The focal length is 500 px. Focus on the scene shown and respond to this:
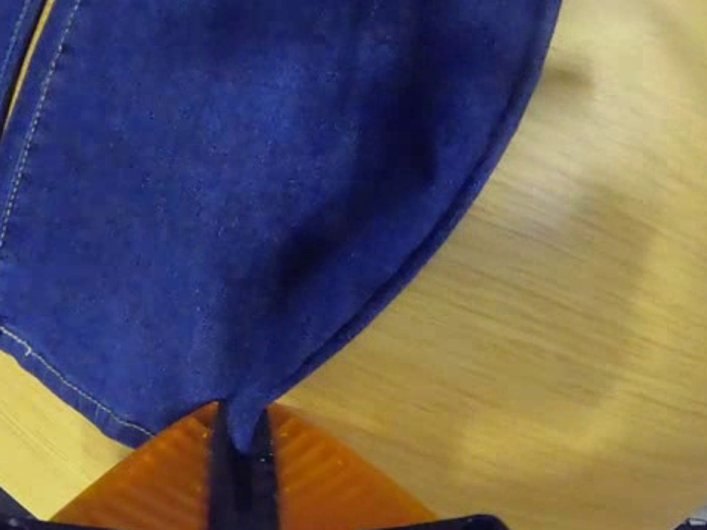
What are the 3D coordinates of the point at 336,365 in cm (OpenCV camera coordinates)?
(-0.4, 3.2, 13.4)

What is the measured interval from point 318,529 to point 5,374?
0.595ft

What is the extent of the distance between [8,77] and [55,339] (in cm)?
12.7

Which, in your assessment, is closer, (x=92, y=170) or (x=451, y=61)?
(x=451, y=61)

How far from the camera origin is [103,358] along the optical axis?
15.2cm

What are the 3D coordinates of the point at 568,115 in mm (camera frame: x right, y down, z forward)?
(55, -39, 108)

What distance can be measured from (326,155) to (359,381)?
70 millimetres

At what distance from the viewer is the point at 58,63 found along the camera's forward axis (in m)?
0.14

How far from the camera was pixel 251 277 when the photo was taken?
133 millimetres

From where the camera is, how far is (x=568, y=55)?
10.4cm

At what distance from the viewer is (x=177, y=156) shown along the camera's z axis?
0.434ft

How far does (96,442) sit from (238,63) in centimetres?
17.3

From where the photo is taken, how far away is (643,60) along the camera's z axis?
0.10m

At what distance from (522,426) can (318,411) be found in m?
0.06

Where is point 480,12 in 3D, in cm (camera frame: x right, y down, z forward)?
(3.4, -6.7, 10.2)

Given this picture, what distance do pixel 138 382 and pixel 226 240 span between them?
2.63 inches

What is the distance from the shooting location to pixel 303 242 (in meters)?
0.13

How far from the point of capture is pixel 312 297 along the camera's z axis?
129 mm

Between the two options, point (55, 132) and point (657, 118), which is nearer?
point (657, 118)

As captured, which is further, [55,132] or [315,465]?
[55,132]

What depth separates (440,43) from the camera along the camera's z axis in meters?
0.11
